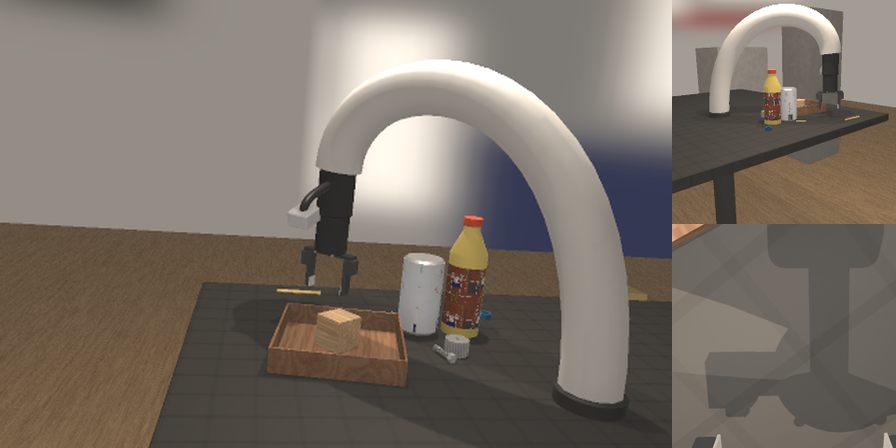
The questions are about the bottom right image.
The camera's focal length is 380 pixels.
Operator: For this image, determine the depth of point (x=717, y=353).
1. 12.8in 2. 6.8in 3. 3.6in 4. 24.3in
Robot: 2
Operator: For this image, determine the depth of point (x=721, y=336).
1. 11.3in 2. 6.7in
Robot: 2
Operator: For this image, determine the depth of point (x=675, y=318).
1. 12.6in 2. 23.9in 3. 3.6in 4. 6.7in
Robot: 4
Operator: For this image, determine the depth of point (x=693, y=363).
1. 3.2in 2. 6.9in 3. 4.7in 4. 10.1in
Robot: 2
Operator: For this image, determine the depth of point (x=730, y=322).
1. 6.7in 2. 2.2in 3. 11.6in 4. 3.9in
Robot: 1
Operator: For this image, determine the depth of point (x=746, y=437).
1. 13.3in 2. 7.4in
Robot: 2
